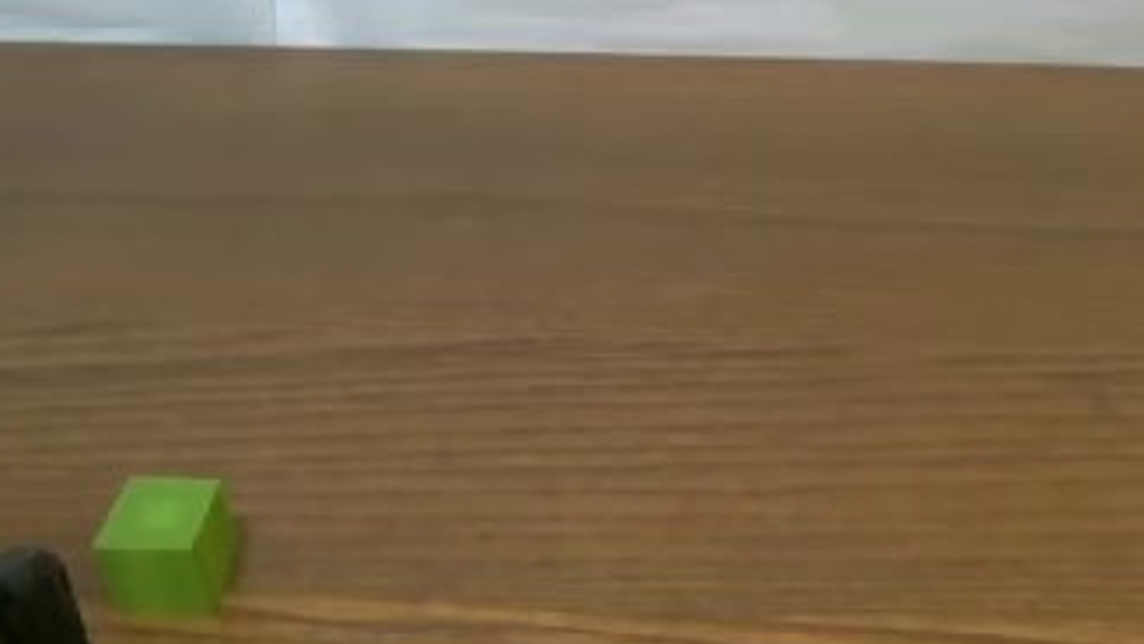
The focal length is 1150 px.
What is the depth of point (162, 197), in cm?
50.6
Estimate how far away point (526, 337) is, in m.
0.42
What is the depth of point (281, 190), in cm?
51.2
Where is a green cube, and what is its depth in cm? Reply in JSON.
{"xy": [169, 533], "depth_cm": 29.8}
